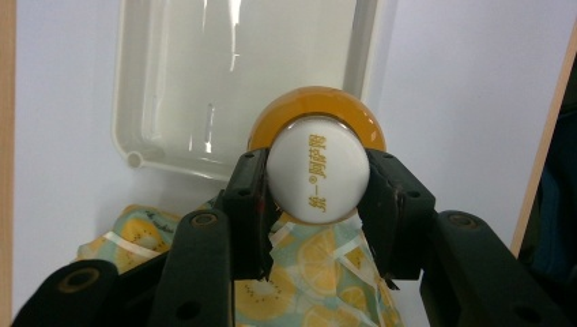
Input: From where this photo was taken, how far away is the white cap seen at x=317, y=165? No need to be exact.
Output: I'd say 4 in.
